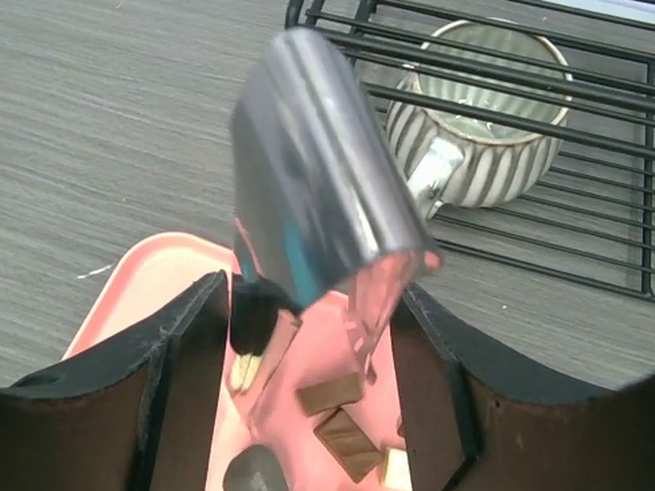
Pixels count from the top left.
In this image, the depth of the spot at pixel (x=156, y=115) is roughly 37.4 centimetres.
In this image, the depth of the spot at pixel (x=514, y=3) is roughly 41.8 centimetres.
In this image, the depth of the spot at pixel (x=466, y=27) is roughly 29.5 centimetres.
In this image, the depth of the spot at pixel (x=643, y=69) is roughly 39.3 centimetres.
